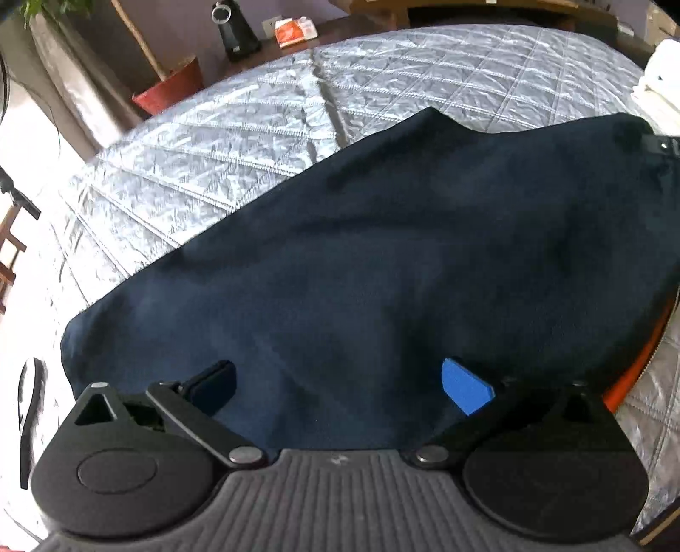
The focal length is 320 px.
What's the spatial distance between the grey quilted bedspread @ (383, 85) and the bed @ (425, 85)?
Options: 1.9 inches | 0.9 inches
1.9 inches
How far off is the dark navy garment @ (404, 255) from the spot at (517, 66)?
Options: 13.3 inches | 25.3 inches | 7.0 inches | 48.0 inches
13.3 inches
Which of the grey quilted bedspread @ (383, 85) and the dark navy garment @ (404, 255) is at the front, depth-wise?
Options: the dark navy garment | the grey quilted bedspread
the dark navy garment
